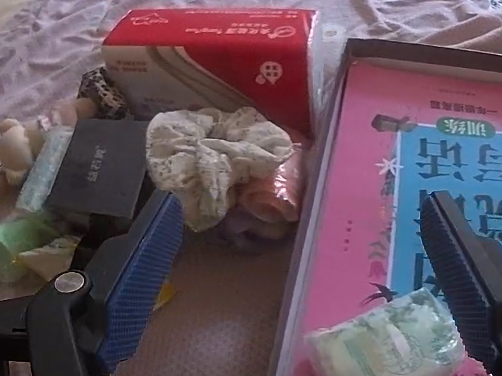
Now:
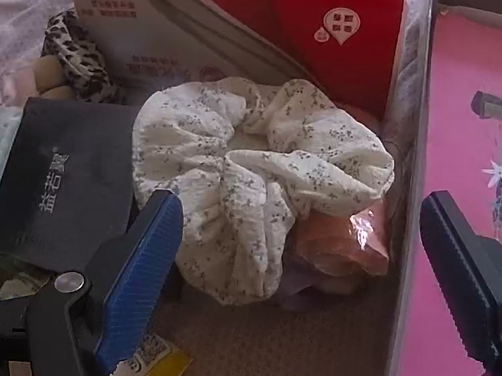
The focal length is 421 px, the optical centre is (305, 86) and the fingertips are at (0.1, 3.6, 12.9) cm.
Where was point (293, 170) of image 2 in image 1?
[233, 148]
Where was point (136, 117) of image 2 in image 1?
[148, 125]
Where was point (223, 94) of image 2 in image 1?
[200, 115]
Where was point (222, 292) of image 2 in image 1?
[195, 223]
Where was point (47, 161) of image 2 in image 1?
[92, 154]
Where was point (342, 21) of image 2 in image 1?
[271, 69]
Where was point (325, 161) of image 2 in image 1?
[253, 144]
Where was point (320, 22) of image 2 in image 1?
[258, 71]
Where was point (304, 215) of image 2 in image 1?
[244, 177]
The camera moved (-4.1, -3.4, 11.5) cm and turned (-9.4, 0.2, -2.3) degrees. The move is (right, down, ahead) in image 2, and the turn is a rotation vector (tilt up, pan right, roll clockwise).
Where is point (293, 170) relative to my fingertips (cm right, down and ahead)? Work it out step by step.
Match in image 1: (233, 148)
Lens distortion: small
With the camera's turn undone = (233, 148) rotated by (9.4, -0.2, 2.3) degrees = (231, 76)
Parallax in y = 76 − 170 = -94 px
Pixels from centre = 76 − 86 = -10 px
Depth = (focal length × move down − pixels from centre × move ahead) / parallax = (421 × (-3.4) − (-10) × 11.5) / (-94) = (-1431.4 − (-115)) / (-94) = -1316.4 / (-94) = 14.0 cm
Right of the camera = (x − centre x) × depth / focal length = (293 − 305) × 14.0 / 421 = -0.4 cm
Down from the camera = (y − centre y) × depth / focal length = (170 − 86) × 14.0 / 421 = 2.8 cm
Offset = (right, down, depth) − fingertips = (-0.4, 2.8, 14.0) − (0.1, 3.6, 12.9) = (-0.5, -0.8, 1.1) cm
Is that point where the fingertips would close? maybe
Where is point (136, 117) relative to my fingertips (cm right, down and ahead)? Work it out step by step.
Match in image 1: (148, 125)
Lens distortion: significant, but it mostly cancels in the depth
With the camera's turn undone = (148, 125) rotated by (9.4, -0.2, 2.3) degrees = (146, 49)
Parallax in y = 49 − 117 = -68 px
Pixels from centre = 49 − 86 = -37 px
Depth = (focal length × move down − pixels from centre × move ahead) / parallax = (421 × (-3.4) − (-37) × 11.5) / (-68) = (-1431.4 − (-425.5)) / (-68) = -1005.9 / (-68) = 14.8 cm
Right of the camera ≈ -6.2 cm
Down from the camera ≈ 1.1 cm
Offset = (right, down, depth) − fingertips = (-6.2, 1.1, 14.8) − (0.1, 3.6, 12.9) = (-6.3, -2.5, 1.9) cm
Is that point where the fingertips would close? no
